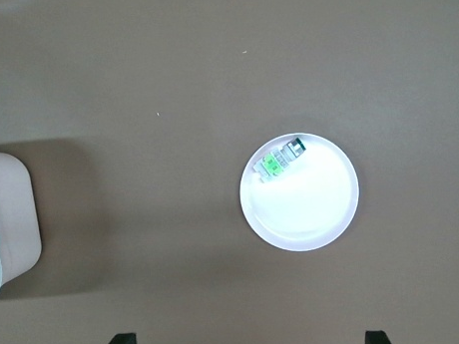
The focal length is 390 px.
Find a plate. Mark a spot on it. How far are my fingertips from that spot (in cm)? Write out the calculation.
Where the fingertips would meet: at (251, 339), depth: about 16.4 cm
Plate: at (299, 211), depth: about 61.7 cm
Ahead = object depth - fingertip depth = 61.7 - 16.4 = 45.3 cm
Right of the fingertips: about 4.8 cm
Down from the fingertips: about -3.9 cm
Straight-line distance = sqrt(ahead^2 + right^2 + down^2) = sqrt(45.3^2 + 4.8^2 + (-3.9)^2) = 45.7 cm
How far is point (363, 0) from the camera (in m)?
0.58
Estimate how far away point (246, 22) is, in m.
0.59
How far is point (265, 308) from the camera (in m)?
0.64
